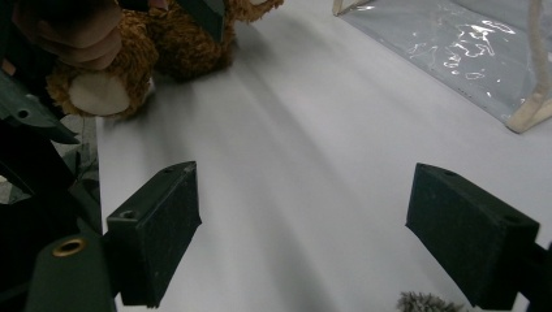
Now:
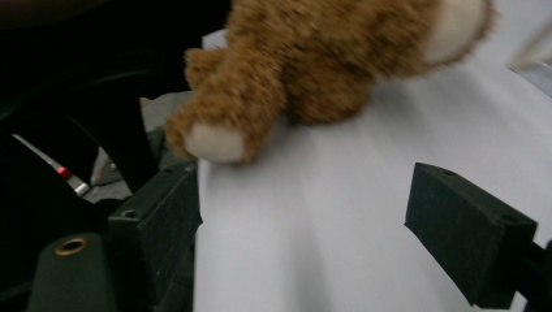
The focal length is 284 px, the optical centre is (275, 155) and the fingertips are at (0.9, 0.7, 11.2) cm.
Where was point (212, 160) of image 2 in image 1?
[103, 114]
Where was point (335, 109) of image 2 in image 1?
[204, 59]
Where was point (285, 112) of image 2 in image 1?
[167, 71]
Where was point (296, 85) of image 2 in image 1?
[165, 41]
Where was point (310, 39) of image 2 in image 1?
out of view
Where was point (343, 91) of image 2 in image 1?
[207, 42]
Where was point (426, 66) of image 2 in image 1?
[257, 9]
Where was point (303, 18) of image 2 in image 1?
out of view
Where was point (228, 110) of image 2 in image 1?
[103, 59]
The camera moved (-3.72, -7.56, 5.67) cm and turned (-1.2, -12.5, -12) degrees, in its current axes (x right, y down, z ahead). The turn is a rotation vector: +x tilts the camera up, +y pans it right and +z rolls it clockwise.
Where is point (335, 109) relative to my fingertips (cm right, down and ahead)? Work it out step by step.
Match in image 1: (204, 59)
Lens distortion: small
With the camera's turn undone = (204, 59) rotated by (1.2, 12.5, 12) degrees = (288, 48)
Parallax in y = 48 − 109 = -61 px
Pixels from centre = 48 − 155 = -107 px
Depth = (focal length × move down − pixels from centre × move ahead) ÷ parallax = (284 × (-7.56) − (-107) × 5.67) ÷ (-61) = (-2147.04 − (-606.69)) ÷ (-61) = -1540.35 ÷ (-61) = 25.3 cm
Right of the camera = (x − centre x) × depth ÷ focal length = (335 − 275) × 25.3 ÷ 284 = 5.3 cm
Down from the camera = (y − centre y) × depth ÷ focal length = (109 − 155) × 25.3 ÷ 284 = -4.1 cm
Offset = (right, down, depth) − fingertips = (5.3, -4.1, 25.3) − (0.9, 0.7, 11.2) = (4.4, -4.8, 14.1) cm
Between the fingers? no
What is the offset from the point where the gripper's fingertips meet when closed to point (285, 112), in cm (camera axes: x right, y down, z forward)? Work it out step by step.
Match in image 1: (167, 71)
Lens distortion: small
With the camera's turn undone = (167, 71) rotated by (1.2, 12.5, 12) degrees = (252, 55)
Parallax in y = 55 − 112 = -57 px
Pixels from centre = 55 − 155 = -100 px
Depth = (focal length × move down − pixels from centre × move ahead) ÷ parallax = (284 × (-7.56) − (-100) × 5.67) ÷ (-57) = (-2147.04 − (-567)) ÷ (-57) = -1580.04 ÷ (-57) = 27.7 cm
Right of the camera = (x − centre x) × depth ÷ focal length = (285 − 275) × 27.7 ÷ 284 = 1.0 cm
Down from the camera = (y − centre y) × depth ÷ focal length = (112 − 155) × 27.7 ÷ 284 = -4.2 cm
Offset = (right, down, depth) − fingertips = (1.0, -4.2, 27.7) − (0.9, 0.7, 11.2) = (0.1, -4.9, 16.5) cm
Between the fingers? no
